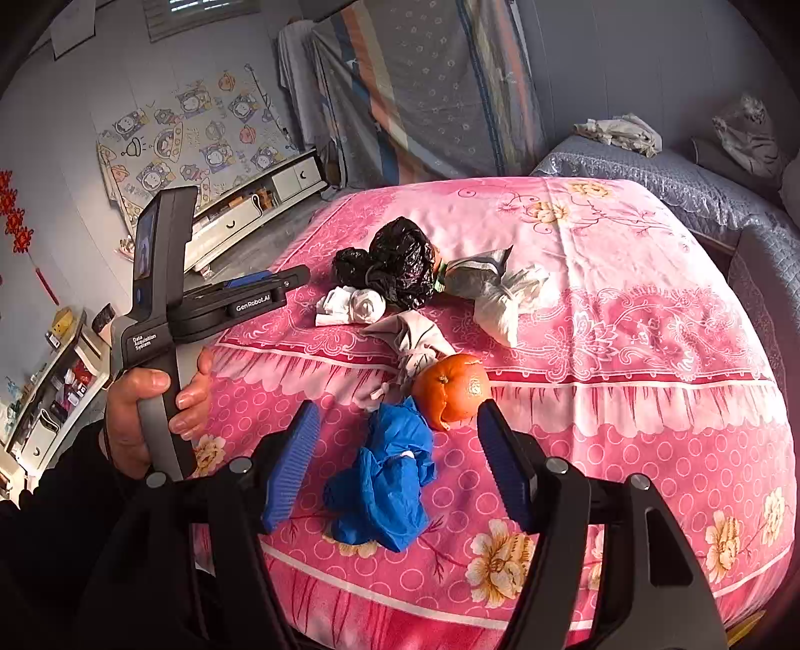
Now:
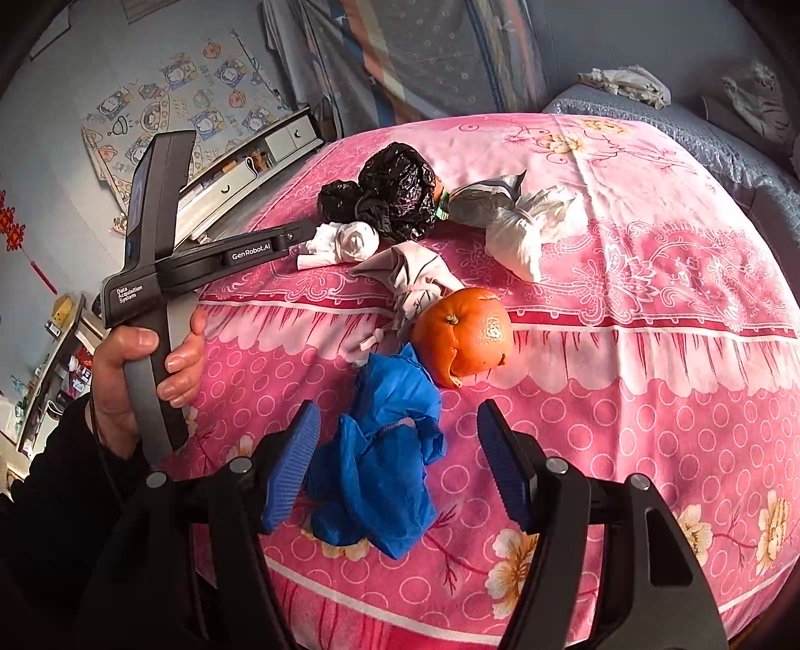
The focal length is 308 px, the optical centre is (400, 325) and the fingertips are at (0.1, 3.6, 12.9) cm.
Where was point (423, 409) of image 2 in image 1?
[420, 445]
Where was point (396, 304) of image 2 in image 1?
[400, 364]
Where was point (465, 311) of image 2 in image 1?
[454, 373]
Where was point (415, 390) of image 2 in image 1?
[414, 431]
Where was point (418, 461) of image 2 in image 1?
[416, 482]
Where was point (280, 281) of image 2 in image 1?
[298, 334]
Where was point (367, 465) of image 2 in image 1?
[380, 483]
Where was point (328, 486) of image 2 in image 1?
[346, 501]
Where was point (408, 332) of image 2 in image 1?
[409, 387]
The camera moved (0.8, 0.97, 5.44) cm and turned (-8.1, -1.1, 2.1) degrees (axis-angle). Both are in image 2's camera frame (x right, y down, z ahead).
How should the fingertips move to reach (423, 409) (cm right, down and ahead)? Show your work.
In image 1: (420, 445)
Lens distortion: too large to triangulate
Depth by eye ≈ 14.1 cm
Right of the camera ≈ 1.1 cm
Down from the camera ≈ 4.0 cm
From the fingertips = (right, down, depth) - fingertips = (1.1, 4.0, 14.1) - (0.1, 3.6, 12.9) = (1.0, 0.4, 1.2) cm
Would the fingertips close on that exact spot? maybe
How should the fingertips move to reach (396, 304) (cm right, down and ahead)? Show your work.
In image 1: (400, 364)
Lens distortion: small
Without the rotation = (400, 364) rotated by (8.1, 1.1, -2.1) degrees = (407, 320)
Parallax in y = 320 - 304 = 16 px
Pixels from centre = 320 - 325 = -5 px
Depth = (focal length × move down - pixels from centre × move ahead) / parallax = (308 × 0.97 - (-5) × 5.44) / 16 = (298.76 - (-27.2)) / 16 = 325.96 / 16 = 20.4 cm
Right of the camera = (x - centre x) × depth / focal length = (396 - 400) × 20.4 / 308 = -0.3 cm
Down from the camera = (y - centre y) × depth / focal length = (304 - 325) × 20.4 / 308 = -1.4 cm
From the fingertips = (right, down, depth) - fingertips = (-0.3, -1.4, 20.4) - (0.1, 3.6, 12.9) = (-0.4, -5.0, 7.5) cm
Would the fingertips close on that exact spot? no
